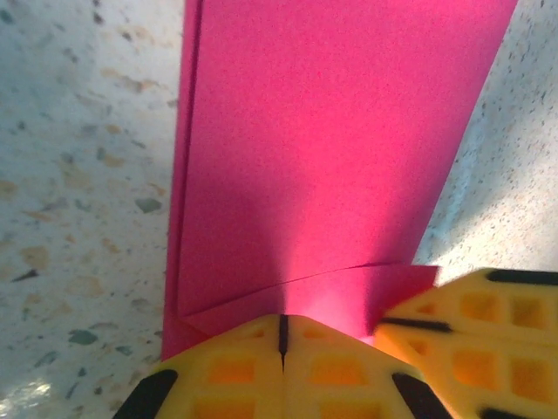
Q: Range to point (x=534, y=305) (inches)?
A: about 3.8 inches
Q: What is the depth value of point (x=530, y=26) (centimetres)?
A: about 11.5 centimetres
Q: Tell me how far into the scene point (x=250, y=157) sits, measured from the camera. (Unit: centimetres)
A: about 6.7 centimetres
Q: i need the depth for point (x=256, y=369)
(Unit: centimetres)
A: about 6.4 centimetres
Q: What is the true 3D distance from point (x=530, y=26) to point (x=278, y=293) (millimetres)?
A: about 123 millimetres
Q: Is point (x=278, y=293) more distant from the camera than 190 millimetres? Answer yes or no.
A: no
